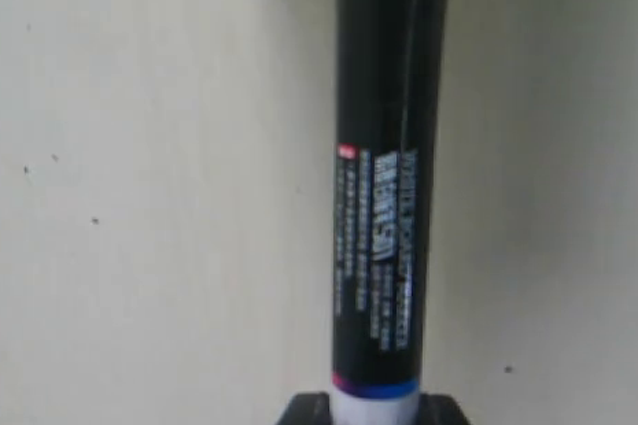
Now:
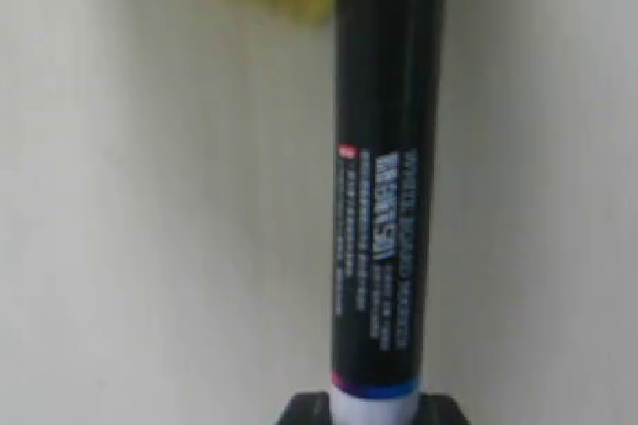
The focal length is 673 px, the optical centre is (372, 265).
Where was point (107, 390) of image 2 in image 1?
out of view
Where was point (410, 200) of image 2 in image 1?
moved
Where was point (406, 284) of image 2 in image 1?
moved
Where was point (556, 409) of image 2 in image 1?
out of view
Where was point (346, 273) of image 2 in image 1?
moved
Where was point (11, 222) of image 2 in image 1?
out of view
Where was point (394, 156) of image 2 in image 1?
moved
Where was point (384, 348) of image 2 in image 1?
moved
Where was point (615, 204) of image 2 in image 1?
out of view
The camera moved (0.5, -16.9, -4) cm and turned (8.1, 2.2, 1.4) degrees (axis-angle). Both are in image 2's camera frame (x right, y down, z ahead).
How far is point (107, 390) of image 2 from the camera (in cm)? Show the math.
In image 1: out of view, so can't triangulate
Depth by eye: about 16.0 cm
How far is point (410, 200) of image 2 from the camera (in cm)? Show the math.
In image 1: it moved, so can't triangulate
Depth by eye: about 9.1 cm
